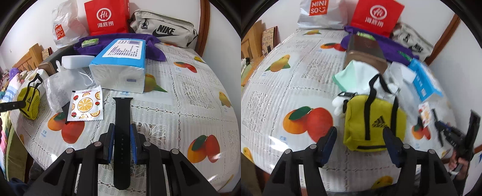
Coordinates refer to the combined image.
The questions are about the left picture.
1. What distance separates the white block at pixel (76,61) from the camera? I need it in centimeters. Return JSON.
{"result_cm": 16.8}
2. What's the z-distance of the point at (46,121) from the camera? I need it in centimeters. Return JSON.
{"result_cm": 13.6}
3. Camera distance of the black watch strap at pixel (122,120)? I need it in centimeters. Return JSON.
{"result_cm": 12.7}
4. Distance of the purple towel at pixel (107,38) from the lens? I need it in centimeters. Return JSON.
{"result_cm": 38.2}
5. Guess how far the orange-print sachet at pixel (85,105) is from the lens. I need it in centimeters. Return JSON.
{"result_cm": 14.7}
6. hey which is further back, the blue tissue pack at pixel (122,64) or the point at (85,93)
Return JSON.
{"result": "point at (85,93)"}
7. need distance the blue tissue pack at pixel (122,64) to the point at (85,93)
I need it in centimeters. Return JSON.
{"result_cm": 8.4}
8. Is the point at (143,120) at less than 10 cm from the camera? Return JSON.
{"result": false}
